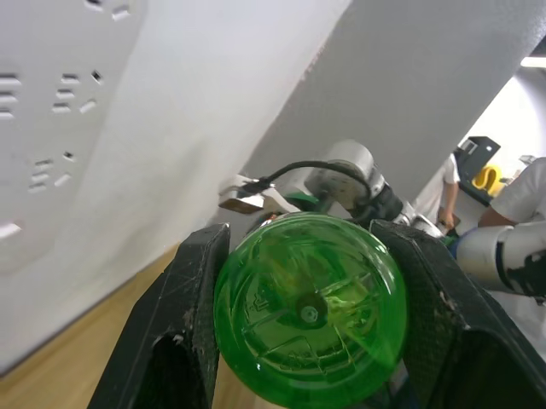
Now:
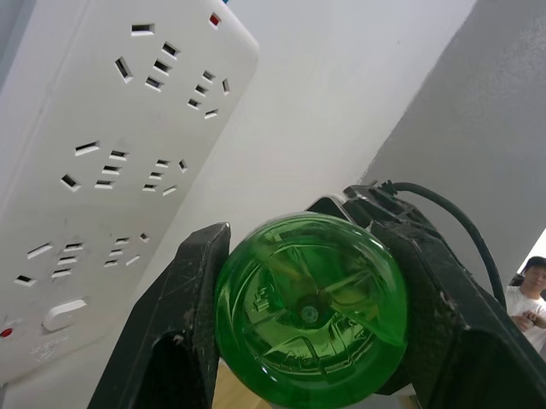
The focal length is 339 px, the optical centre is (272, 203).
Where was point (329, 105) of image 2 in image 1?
out of view
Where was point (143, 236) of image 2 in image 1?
[68, 155]
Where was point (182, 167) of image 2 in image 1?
[97, 78]
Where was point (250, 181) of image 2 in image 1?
[186, 78]
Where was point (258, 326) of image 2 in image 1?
moved
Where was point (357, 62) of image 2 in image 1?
out of view
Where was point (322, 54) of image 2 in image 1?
out of view
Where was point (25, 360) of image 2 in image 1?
out of view
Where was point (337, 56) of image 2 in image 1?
out of view
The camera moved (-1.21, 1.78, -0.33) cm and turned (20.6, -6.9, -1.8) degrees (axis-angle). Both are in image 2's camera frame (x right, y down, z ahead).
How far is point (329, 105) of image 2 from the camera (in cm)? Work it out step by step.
In image 1: out of view, so can't triangulate
Depth by eye ≈ 32.6 cm
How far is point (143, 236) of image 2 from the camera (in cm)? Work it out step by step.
In image 1: (68, 155)
Lens distortion: small
With the camera's turn undone = (68, 155) rotated by (-20.6, 6.9, 1.8) degrees = (118, 272)
Disparity in y = 272 - 236 = 36 px
Pixels from centre = 272 - 203 = 69 px
Depth = (focal length * move down - pixels from centre * move ahead) / disparity = (339 * 1.78 - 69 * (-0.33)) / 36 = (603.42 - (-22.77)) / 36 = 626.19 / 36 = 17.4 cm
